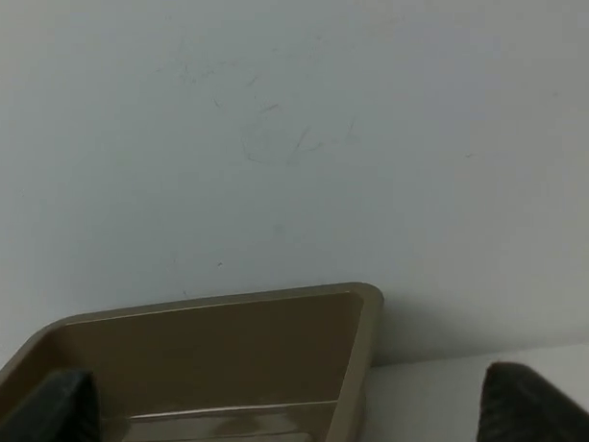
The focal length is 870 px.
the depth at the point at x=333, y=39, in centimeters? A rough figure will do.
63

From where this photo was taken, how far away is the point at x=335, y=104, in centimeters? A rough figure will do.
65

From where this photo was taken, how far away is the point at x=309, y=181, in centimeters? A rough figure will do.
68

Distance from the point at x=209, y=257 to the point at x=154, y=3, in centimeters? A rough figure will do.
21

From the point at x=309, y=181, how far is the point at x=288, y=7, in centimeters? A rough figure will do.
14

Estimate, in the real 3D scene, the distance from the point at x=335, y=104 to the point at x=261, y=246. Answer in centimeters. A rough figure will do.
14

